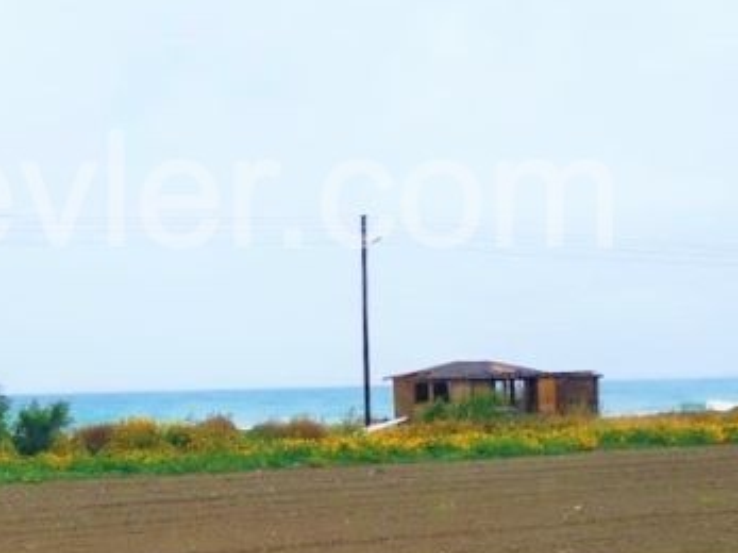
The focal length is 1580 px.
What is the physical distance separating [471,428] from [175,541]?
26.8 meters

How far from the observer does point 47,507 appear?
21.5 metres

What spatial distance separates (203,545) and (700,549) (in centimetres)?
485

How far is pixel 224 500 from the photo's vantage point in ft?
72.9

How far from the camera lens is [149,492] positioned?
2415 cm

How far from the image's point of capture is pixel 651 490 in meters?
23.6

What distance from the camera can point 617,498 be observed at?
72.4ft

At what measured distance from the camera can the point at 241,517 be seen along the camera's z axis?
19437 millimetres

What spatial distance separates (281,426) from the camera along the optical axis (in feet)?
148

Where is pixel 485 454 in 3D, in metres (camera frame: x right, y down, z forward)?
(2.38, 3.79, 34.89)

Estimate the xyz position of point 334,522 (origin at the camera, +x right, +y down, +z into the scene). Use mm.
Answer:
(-446, 2860, 18756)

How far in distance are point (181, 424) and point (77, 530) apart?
2271cm

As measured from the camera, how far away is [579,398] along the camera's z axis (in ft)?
195

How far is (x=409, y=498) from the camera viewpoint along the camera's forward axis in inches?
876

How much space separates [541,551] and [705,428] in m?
29.4

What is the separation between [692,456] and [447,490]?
1098 centimetres

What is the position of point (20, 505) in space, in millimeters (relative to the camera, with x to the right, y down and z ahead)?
(-4910, 3228, 21944)
